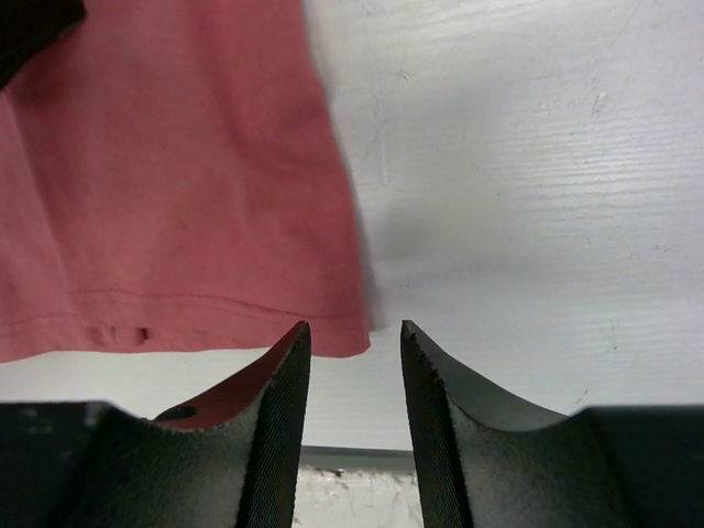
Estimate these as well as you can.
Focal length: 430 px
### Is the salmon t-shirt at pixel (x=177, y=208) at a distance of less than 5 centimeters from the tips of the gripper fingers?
Nope.

